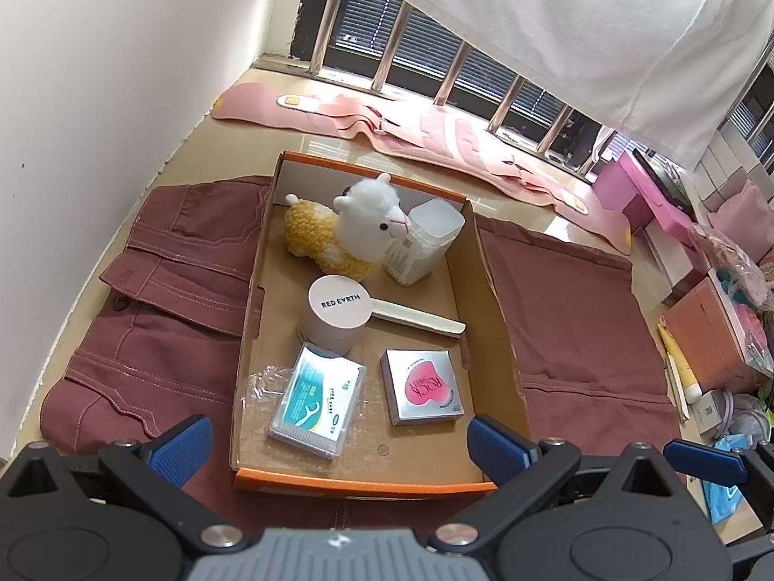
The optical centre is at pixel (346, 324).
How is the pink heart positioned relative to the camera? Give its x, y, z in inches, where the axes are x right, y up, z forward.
(2.8, -2.3, 13.6)
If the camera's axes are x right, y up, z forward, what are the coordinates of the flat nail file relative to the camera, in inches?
(3.1, 0.0, 15.5)
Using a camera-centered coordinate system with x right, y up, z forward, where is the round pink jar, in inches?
(-0.1, 0.2, 12.7)
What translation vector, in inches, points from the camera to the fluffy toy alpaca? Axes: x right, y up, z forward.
(0.1, 3.2, 13.5)
